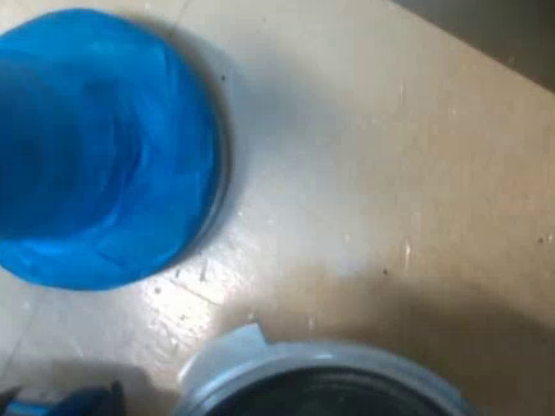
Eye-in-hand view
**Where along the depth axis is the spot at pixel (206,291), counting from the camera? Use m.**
0.150 m

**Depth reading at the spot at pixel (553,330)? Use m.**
0.137 m

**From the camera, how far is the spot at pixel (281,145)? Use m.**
0.146 m

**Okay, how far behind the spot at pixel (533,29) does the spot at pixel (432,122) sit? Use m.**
0.037 m

